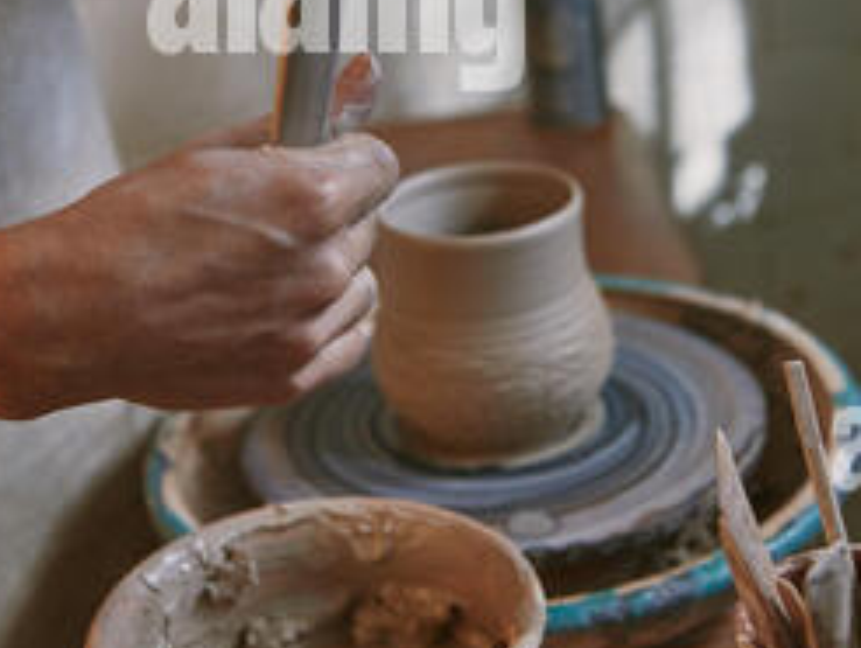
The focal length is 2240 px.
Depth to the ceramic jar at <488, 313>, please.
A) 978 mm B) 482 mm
A
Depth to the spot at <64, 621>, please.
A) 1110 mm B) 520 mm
A
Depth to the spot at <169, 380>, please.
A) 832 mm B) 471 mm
A
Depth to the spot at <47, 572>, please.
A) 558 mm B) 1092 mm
B
